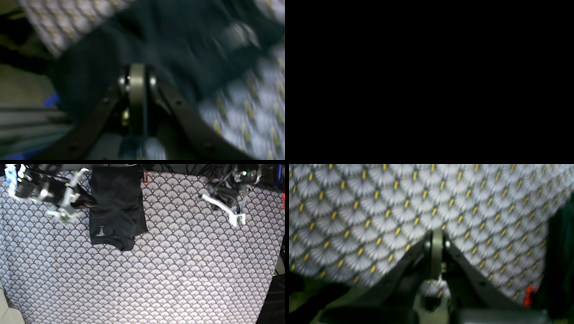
<question>How far is point (x=136, y=84) located from the black shirt at (x=168, y=37)?
A. 14.2 cm B. 3.3 cm C. 6.8 cm D. 29.6 cm</question>
<answer>A. 14.2 cm</answer>
<question>Would you say point (x=183, y=150) lies more than 9 cm from where the camera is?
A. Yes B. No</question>
<answer>B. No</answer>
<question>Which has the larger depth value, point (x=164, y=10) or point (x=136, y=84)?
A. point (x=164, y=10) B. point (x=136, y=84)</question>
<answer>A. point (x=164, y=10)</answer>
<question>Work out how far point (x=236, y=136) is from point (x=24, y=92).
A. 117.0 cm B. 28.6 cm C. 57.8 cm</question>
<answer>A. 117.0 cm</answer>
<question>Depth of the black shirt at (x=168, y=37) from the viewer?
A. 22.0 cm B. 10.2 cm</question>
<answer>A. 22.0 cm</answer>
<question>What's nearer the camera in this picture, point (x=195, y=126) or point (x=24, y=92)?
A. point (x=195, y=126) B. point (x=24, y=92)</question>
<answer>A. point (x=195, y=126)</answer>
<question>which of point (x=236, y=136) and point (x=97, y=30) does the camera see from farther away
A. point (x=97, y=30) B. point (x=236, y=136)</question>
<answer>A. point (x=97, y=30)</answer>
<question>How long would a straight line from point (x=97, y=30) to point (x=183, y=150) be?
A. 11.8 cm B. 21.3 cm</question>
<answer>B. 21.3 cm</answer>
